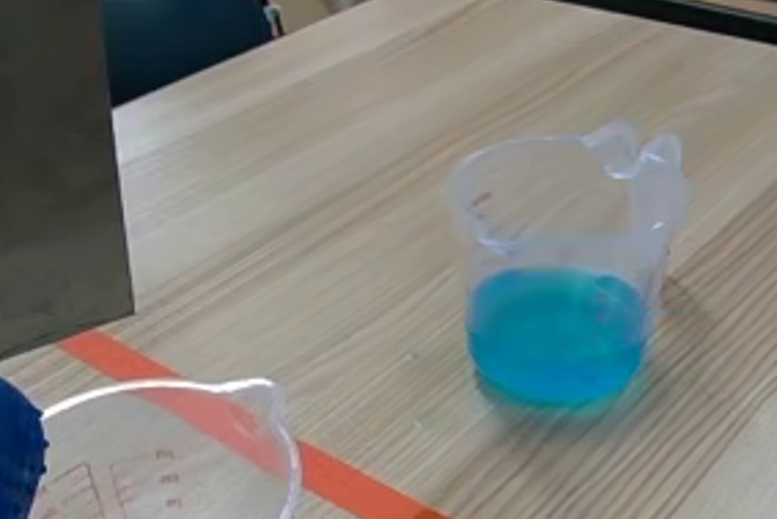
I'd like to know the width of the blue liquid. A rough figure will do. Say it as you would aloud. seven centimetres
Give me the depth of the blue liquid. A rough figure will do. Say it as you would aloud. forty-two centimetres
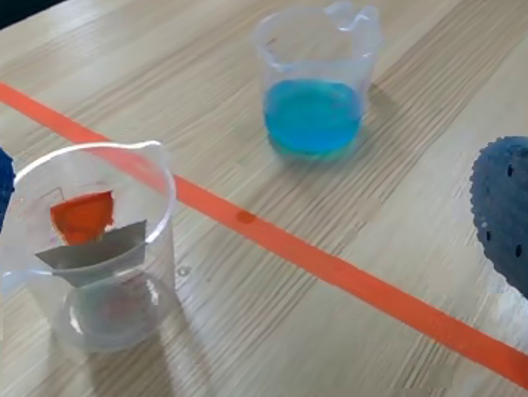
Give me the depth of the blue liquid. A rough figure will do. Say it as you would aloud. forty-two centimetres
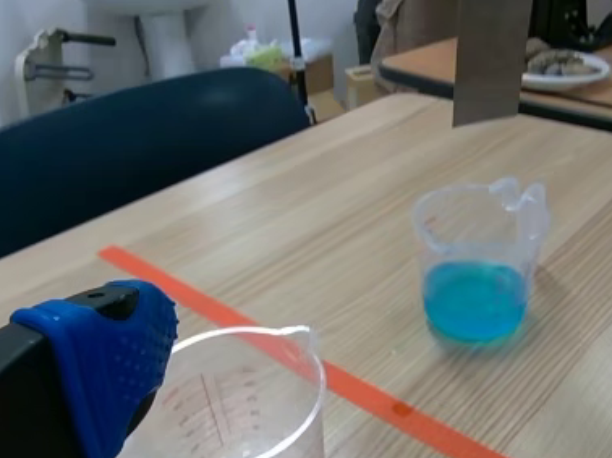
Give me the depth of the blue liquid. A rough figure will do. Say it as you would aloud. forty-three centimetres
